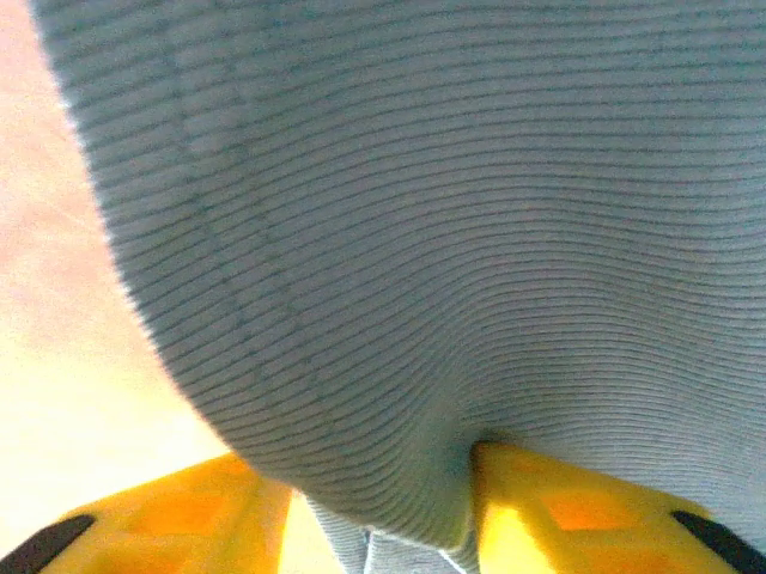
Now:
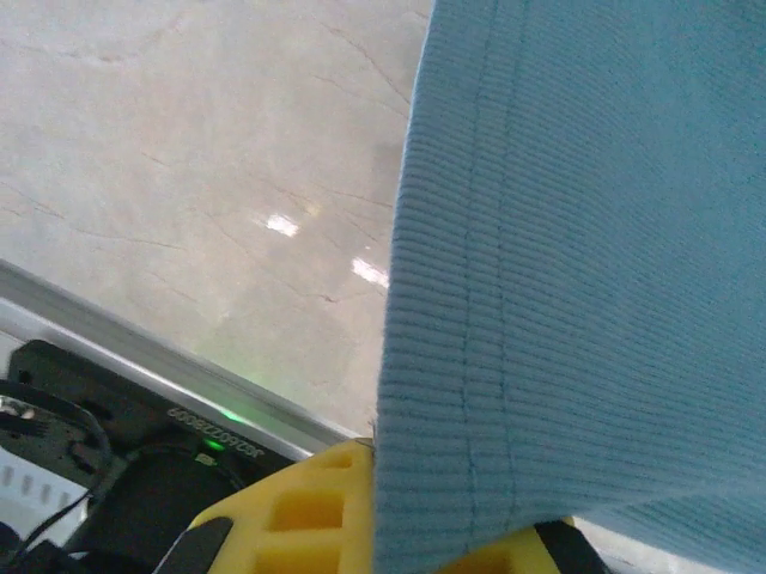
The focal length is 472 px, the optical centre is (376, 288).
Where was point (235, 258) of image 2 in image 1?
out of view
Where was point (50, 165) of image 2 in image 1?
out of view
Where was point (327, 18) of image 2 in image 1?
out of view
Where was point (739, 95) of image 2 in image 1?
out of view
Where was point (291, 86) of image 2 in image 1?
out of view
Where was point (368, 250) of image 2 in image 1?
out of view
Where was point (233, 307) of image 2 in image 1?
out of view
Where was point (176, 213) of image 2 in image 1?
out of view
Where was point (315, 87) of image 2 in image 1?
out of view
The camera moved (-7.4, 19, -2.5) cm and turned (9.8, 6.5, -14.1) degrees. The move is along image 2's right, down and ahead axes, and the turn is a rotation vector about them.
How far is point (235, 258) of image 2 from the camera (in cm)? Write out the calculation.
In image 1: out of view, so can't triangulate
Depth by eye ≈ 18.6 cm
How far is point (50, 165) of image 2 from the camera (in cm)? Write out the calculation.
In image 1: out of view, so can't triangulate
Depth by eye ≈ 18.1 cm
